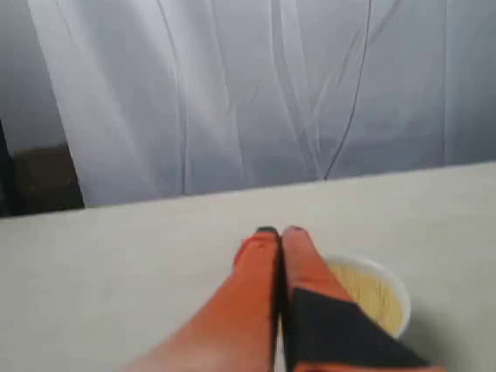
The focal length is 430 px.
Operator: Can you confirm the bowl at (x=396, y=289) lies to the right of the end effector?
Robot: yep
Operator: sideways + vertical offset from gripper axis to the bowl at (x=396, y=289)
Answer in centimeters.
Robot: 10.1 centimeters to the right / 18.0 centimeters down
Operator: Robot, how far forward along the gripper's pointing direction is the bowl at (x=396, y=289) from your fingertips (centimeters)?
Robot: about 20.8 centimeters
